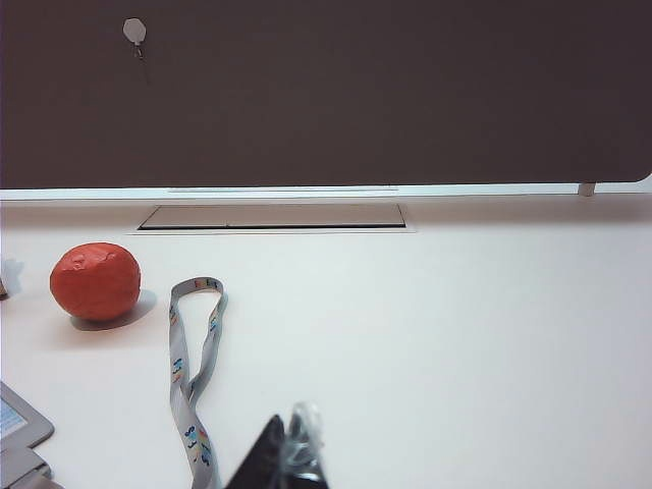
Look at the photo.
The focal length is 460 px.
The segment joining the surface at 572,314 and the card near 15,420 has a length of 18.1 inches.
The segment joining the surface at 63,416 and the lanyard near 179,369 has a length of 3.2 inches.
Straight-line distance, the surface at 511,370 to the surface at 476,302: 4.0 inches.
